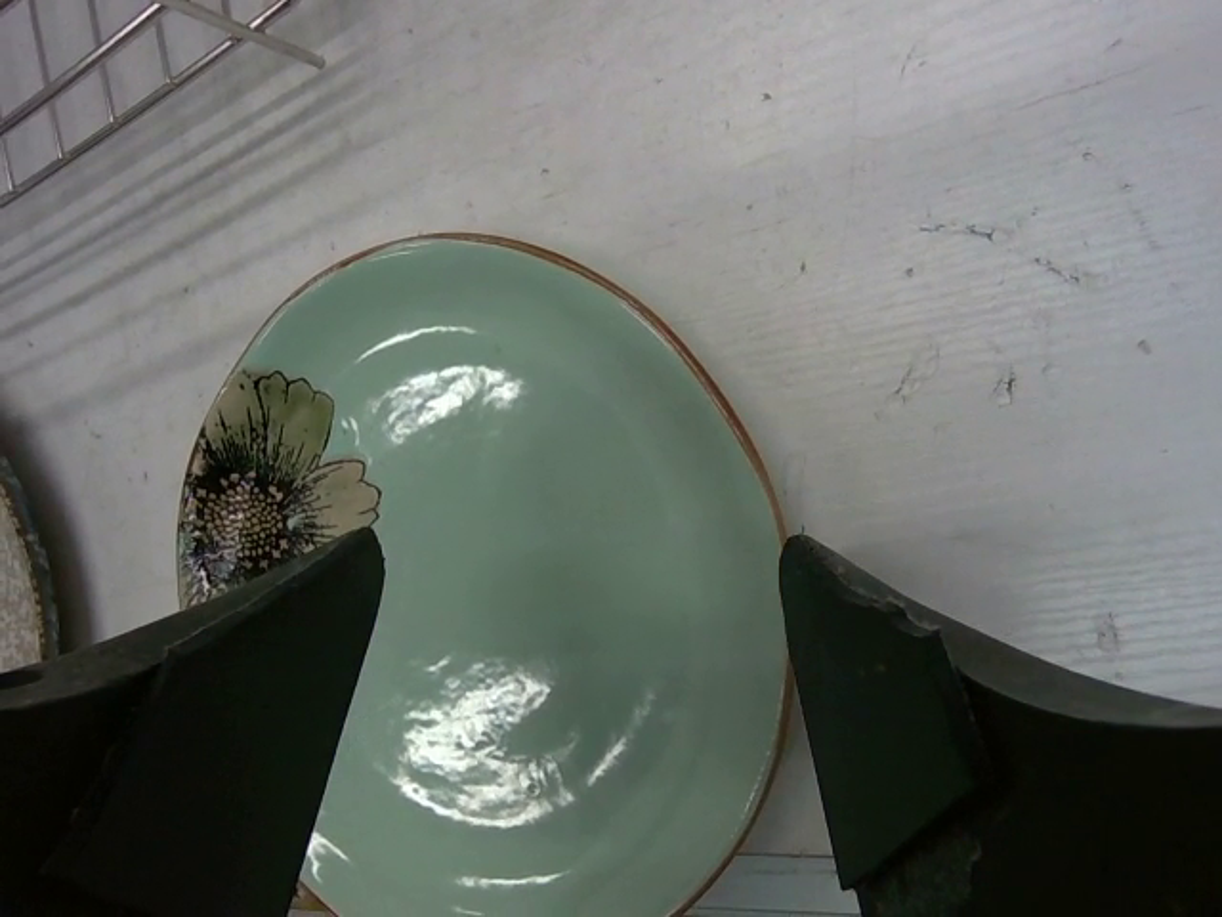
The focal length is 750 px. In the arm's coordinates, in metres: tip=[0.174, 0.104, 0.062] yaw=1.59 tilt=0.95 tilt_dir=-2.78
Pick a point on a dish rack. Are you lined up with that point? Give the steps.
Dish rack: pixel (86, 65)
Where the gripper would land if it went straight down: (656, 535)
Offset right in the picture: about -0.235 m
Offset up in the picture: about 0.168 m
Picture right, in the arm's axes = (cos(yaw), sin(yaw)) = (cos(1.59), sin(1.59)) = (-0.019, 1.000)
Picture up, in the arm's axes = (-sin(yaw), cos(yaw)) = (-1.000, -0.019)
Move = offset right * picture right + offset up * picture up = -0.235 * (-0.019, 1.000) + 0.168 * (-1.000, -0.019) = (-0.164, -0.238) m
New position = tip + move = (0.174, 0.104) + (-0.164, -0.238) = (0.010, -0.134) m
Distance to move = sqrt((-0.164)^2 + (-0.238)^2) = 0.289 m
Lined up (within 0.02 m)? 0.289 >= 0.02, so no
